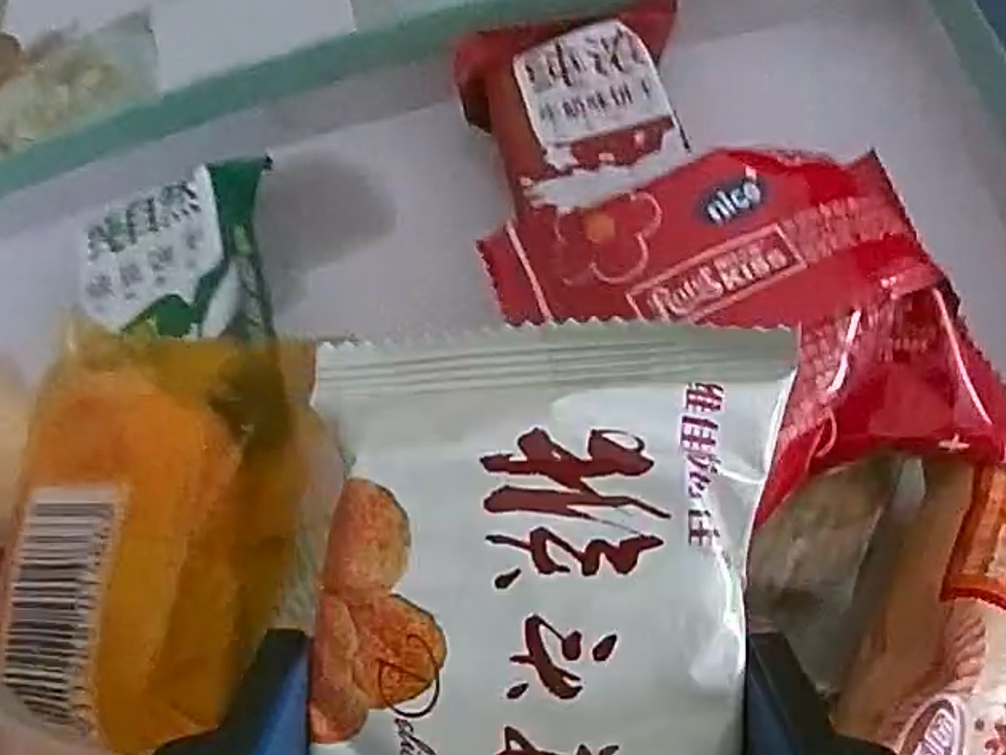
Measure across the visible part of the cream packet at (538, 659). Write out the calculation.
Physical size ≈ 5.0 cm
Endpoints: (313, 648), (743, 670)
Apparent size = √((743 - 313)² + (670 - 648)²) = 431 px
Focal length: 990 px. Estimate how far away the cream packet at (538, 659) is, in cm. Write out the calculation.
Depth = focal length · physical size / apparent size = 990 · 5.0 / 431 = 11.5 cm
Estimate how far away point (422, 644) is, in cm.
11.0
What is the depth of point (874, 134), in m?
0.223
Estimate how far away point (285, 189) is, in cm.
25.1
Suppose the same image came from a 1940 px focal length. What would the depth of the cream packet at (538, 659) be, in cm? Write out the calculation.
Depth = focal length · physical size / apparent size = 1940 · 5.0 / 431 = 22.5 cm
